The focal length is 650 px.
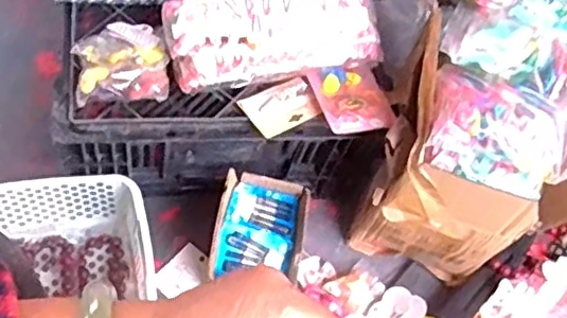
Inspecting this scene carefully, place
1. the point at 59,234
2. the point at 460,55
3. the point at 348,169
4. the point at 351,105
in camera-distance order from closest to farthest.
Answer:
the point at 460,55 → the point at 351,105 → the point at 59,234 → the point at 348,169

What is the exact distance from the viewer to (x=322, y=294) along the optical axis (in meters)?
0.809

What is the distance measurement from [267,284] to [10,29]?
822mm

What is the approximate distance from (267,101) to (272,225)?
0.476 feet

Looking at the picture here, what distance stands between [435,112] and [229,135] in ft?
0.736

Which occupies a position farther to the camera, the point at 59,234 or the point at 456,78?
the point at 59,234

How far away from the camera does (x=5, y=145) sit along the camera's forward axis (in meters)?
0.867

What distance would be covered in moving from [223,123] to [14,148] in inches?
13.01

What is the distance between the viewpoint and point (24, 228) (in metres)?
0.795

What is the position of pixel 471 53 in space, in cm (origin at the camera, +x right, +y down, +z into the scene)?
(18.6, -10.5, 65.6)

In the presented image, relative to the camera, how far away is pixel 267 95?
0.742 m

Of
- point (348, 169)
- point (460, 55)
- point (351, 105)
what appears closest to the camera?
point (460, 55)

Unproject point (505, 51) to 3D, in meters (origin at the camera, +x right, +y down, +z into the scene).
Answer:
(0.218, -0.106, 0.652)

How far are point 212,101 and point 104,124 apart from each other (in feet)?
0.407

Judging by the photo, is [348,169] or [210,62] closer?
[210,62]

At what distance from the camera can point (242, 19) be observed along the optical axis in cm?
69.6

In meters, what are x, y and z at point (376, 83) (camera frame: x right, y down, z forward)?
(0.109, -0.089, 0.767)

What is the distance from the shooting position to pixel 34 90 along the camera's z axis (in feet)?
2.946

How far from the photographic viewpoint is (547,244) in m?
0.928

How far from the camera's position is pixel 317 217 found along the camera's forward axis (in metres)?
0.902

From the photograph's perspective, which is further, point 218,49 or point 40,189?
point 40,189

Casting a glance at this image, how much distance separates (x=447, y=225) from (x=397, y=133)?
0.386 feet

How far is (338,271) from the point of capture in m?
0.860
